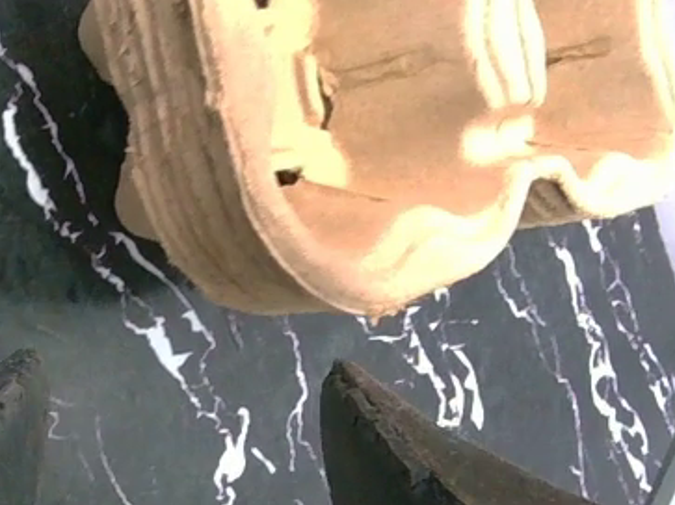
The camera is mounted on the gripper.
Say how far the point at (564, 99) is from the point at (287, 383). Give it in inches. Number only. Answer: 5.7
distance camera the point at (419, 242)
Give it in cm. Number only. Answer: 17.3
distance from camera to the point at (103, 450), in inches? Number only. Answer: 7.4
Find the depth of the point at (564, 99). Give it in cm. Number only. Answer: 30.0
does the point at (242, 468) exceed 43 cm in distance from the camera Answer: No
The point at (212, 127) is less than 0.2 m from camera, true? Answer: Yes
